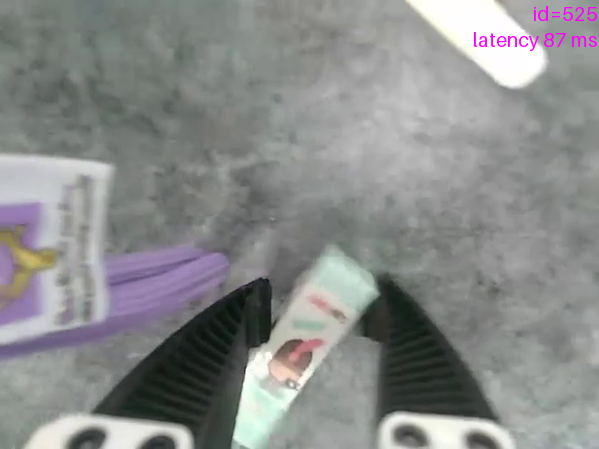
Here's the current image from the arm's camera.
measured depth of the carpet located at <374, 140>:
11.5cm
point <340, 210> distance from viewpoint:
11.9cm
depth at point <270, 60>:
11.6cm
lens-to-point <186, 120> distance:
12.2cm
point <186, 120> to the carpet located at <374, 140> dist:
5.4cm
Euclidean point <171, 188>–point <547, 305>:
11.1cm
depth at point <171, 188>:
12.6cm
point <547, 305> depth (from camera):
11.5cm
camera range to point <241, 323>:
10.9cm
